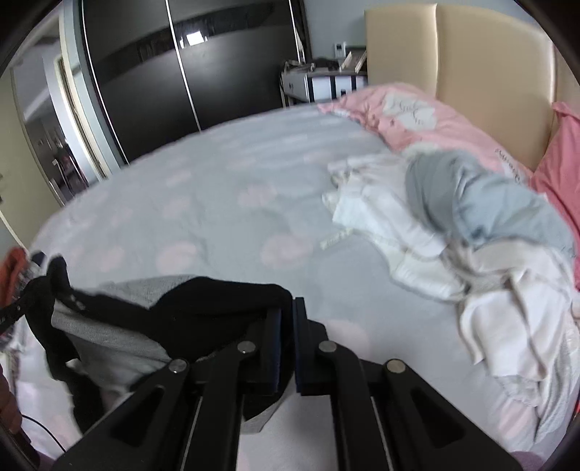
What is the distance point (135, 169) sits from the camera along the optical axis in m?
0.665

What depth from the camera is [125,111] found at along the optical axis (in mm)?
1169

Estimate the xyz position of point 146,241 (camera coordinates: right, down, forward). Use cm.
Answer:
(-26.9, -0.6, 36.4)

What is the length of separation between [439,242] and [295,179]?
284mm

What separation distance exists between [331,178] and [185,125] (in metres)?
1.615

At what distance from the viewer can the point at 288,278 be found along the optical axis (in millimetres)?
273

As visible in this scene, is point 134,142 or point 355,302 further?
point 134,142

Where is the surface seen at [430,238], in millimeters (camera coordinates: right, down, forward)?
(179, -8, 238)

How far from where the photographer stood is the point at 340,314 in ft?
0.759

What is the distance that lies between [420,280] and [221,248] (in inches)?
10.81

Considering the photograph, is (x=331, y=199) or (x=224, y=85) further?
(x=224, y=85)

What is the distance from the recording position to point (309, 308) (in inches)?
9.56

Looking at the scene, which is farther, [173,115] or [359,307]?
[173,115]

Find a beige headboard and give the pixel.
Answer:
(471, 54)

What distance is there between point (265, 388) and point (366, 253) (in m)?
0.249

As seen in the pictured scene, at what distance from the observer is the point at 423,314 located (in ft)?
0.690

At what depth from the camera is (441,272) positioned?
228mm

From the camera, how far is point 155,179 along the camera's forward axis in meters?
0.550
